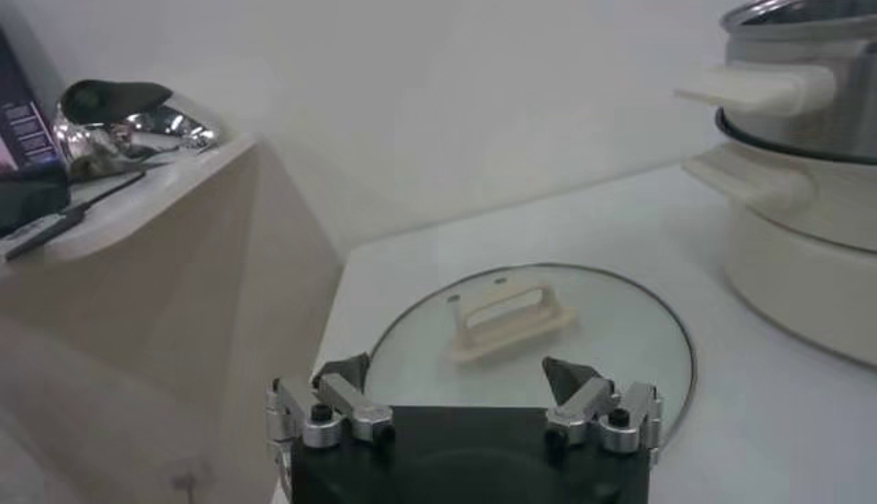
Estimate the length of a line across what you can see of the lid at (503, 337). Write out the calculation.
Physical span ≈ 27.9 cm
Edge pixels: (394, 323), (695, 363)
Span in pixels = √((695 − 394)² + (363 − 323)²) = 304 px
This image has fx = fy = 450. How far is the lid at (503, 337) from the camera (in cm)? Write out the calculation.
Distance = focal length × physical span ÷ span in pixels = 450 × 27.9 ÷ 304 = 41.3 cm
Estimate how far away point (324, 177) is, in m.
0.645
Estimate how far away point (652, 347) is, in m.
0.368
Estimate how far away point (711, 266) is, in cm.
43.5
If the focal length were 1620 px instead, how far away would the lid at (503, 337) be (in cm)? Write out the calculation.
Distance = focal length × physical span ÷ span in pixels = 1620 × 27.9 ÷ 304 = 148.7 cm
